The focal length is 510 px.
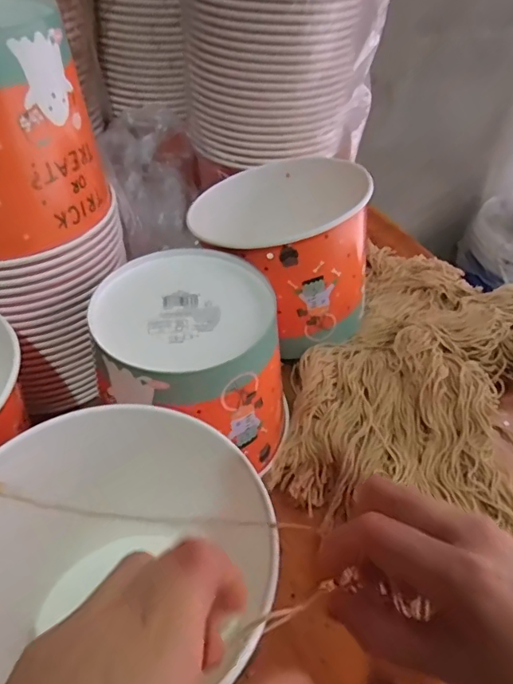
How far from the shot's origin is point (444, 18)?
1199 millimetres

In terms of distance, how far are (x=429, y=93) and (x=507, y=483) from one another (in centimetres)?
123.6

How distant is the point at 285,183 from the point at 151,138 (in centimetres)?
15.7

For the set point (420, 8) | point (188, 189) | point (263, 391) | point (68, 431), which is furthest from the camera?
point (420, 8)

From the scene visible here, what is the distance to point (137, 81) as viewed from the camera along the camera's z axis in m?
0.57

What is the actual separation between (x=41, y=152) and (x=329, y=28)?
0.935 ft

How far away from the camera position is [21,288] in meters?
0.38

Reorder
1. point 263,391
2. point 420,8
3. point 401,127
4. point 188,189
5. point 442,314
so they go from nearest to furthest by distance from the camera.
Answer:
point 263,391, point 442,314, point 188,189, point 420,8, point 401,127

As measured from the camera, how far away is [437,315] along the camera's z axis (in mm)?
496

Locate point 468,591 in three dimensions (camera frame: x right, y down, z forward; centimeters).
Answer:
(8.5, 10.0, 20.7)

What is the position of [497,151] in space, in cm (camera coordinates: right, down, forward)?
(67.0, -52.9, 143.1)

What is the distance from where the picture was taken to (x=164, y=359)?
32.8 cm

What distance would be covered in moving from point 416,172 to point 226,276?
127.3 cm

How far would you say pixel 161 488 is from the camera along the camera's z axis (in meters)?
0.32

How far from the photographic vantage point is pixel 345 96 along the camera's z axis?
0.50 metres

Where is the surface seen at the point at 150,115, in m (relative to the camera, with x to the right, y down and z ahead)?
(-0.119, -0.253, 0.577)

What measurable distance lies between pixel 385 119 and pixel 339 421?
120.5cm

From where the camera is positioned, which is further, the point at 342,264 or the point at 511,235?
the point at 511,235

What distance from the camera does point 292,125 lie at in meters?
0.51

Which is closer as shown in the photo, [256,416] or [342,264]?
[256,416]

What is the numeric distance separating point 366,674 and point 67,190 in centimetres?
36.9

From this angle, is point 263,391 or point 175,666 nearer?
point 175,666

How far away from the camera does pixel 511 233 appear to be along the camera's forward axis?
4.179ft
